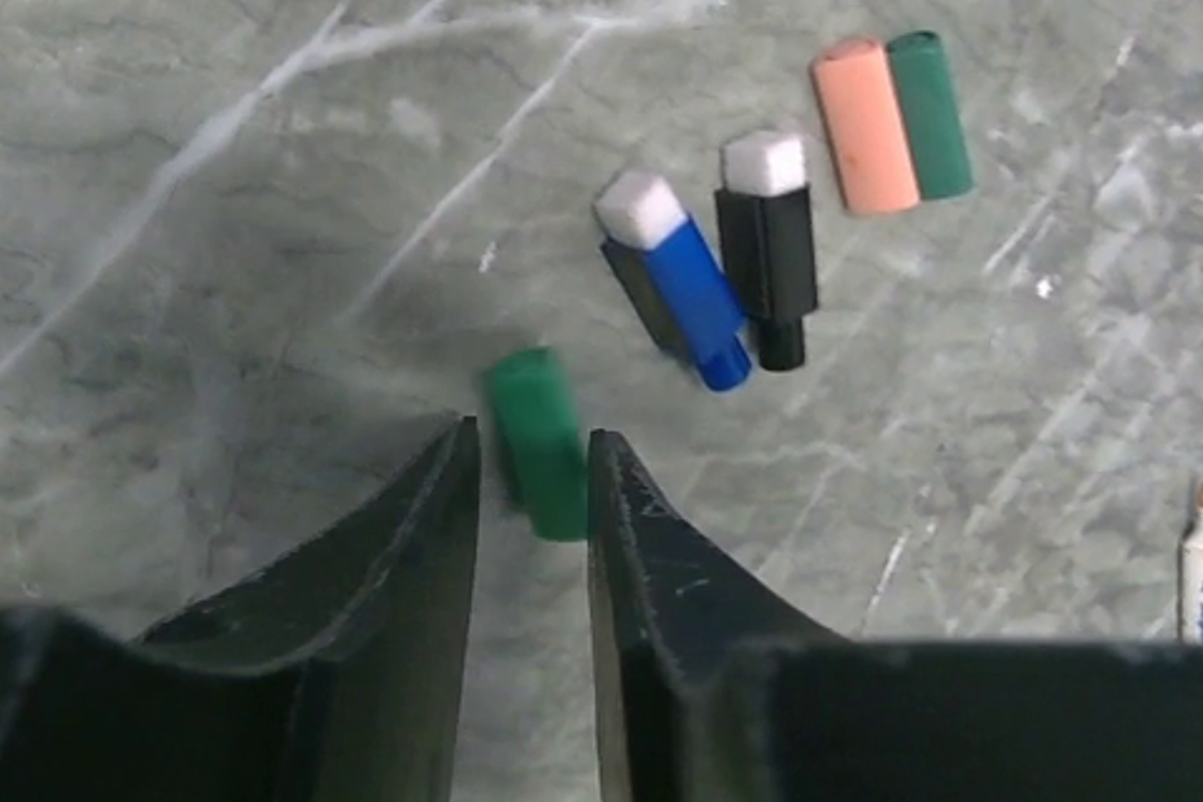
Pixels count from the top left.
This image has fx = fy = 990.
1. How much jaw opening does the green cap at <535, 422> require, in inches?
roughly 0.6 in
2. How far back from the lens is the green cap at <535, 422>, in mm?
roughly 155 mm
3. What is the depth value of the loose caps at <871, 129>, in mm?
roughly 174 mm
